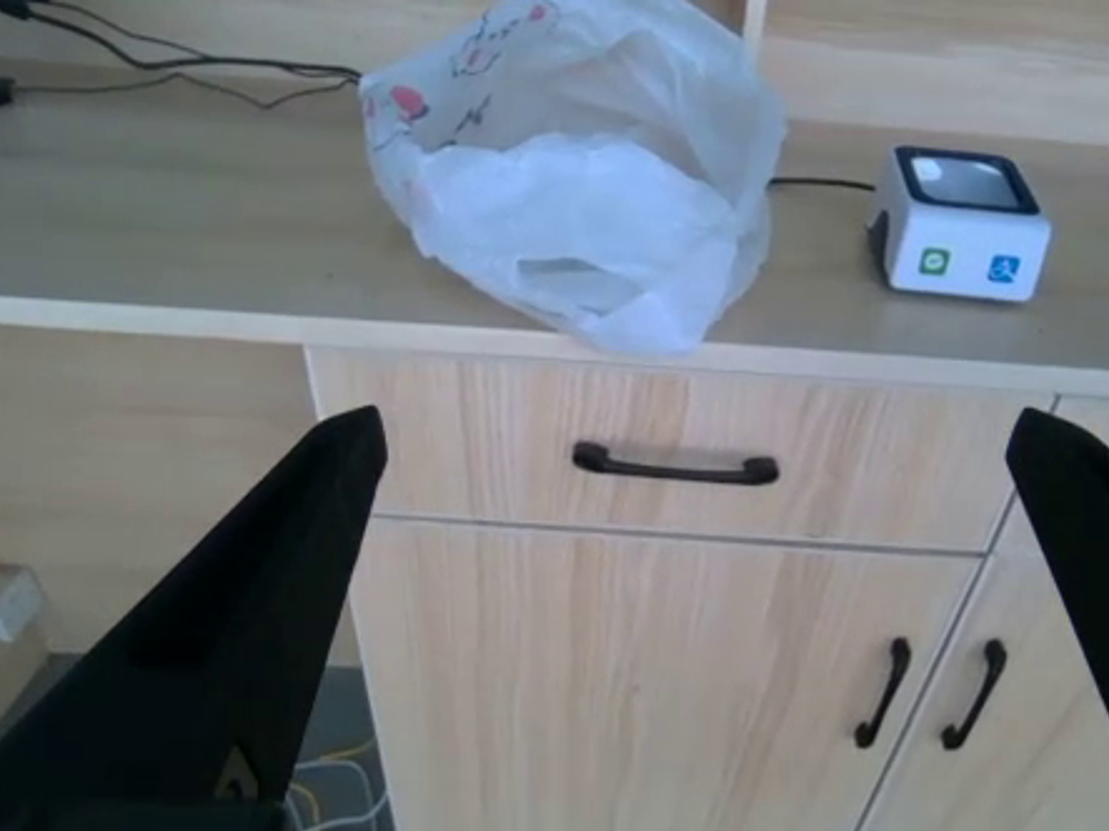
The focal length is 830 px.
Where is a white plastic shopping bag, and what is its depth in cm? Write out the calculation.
Pixel: (639, 236)
Edge pixels: (376, 176), (769, 176)
Size in pixels = 769 − 376 = 393 px
Real size ≈ 21.9 cm
Distance from the camera = focal length × real size / size in pixels = 830 × 21.9 / 393 = 46.3 cm
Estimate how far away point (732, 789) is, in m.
0.749
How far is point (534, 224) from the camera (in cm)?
42.2
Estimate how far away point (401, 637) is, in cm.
63.0
